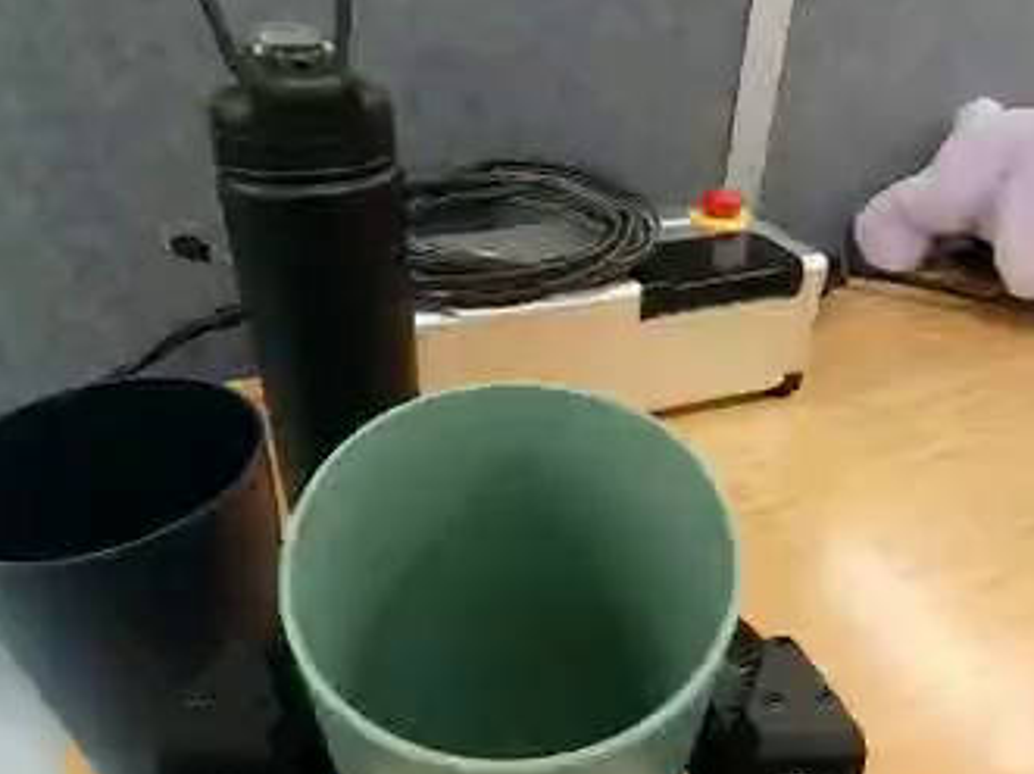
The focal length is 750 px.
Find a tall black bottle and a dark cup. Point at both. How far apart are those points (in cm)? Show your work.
Tall black bottle: pixel (313, 191), depth ≈ 27.6 cm
Dark cup: pixel (98, 519), depth ≈ 25.7 cm
Difference in the image plane ≈ 13.9 cm
Depth difference = 27.6 − 25.7 = 1.9 cm
Straight-line distance = √(difference in the image plane² + depth difference²) = √(13.9² + 1.9²) = 14.0 cm
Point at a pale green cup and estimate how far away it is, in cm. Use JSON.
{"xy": [507, 563], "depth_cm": 17.7}
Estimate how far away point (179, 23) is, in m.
0.477
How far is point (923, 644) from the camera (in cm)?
37.0
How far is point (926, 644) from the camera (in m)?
0.370
